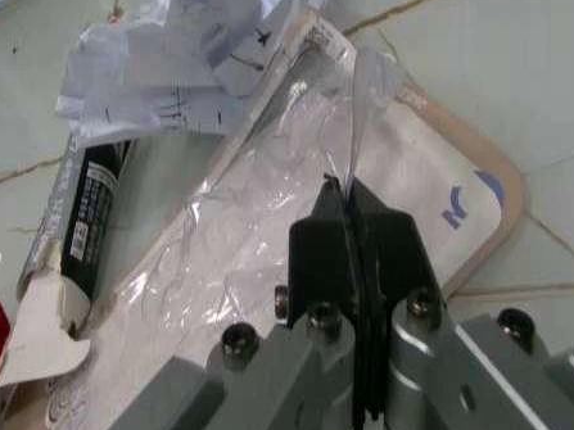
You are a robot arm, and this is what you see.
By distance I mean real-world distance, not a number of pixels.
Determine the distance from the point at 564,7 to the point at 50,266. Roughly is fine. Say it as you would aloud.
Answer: twenty-two centimetres
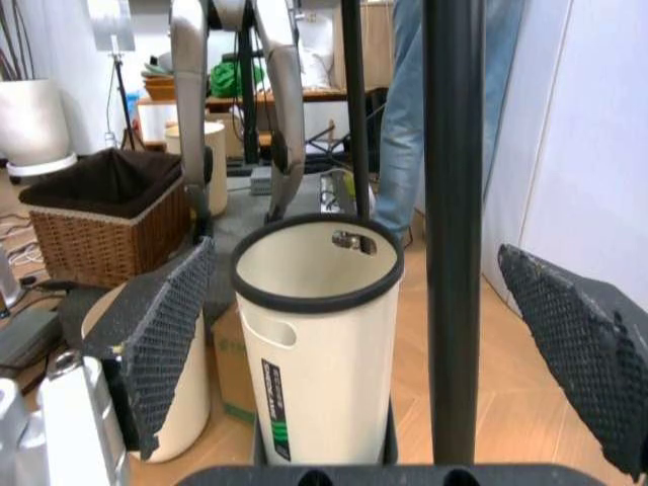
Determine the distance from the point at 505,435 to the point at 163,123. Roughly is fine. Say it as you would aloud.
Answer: two hundred twenty-three centimetres
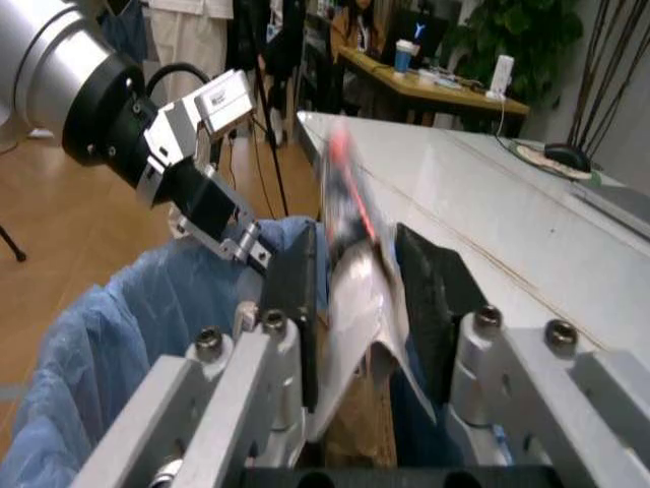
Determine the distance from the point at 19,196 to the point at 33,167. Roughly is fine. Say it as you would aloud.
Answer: twenty-nine centimetres
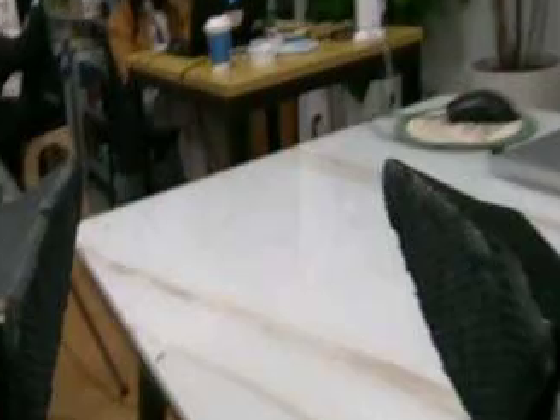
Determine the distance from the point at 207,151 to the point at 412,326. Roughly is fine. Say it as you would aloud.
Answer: one hundred seventy-eight centimetres
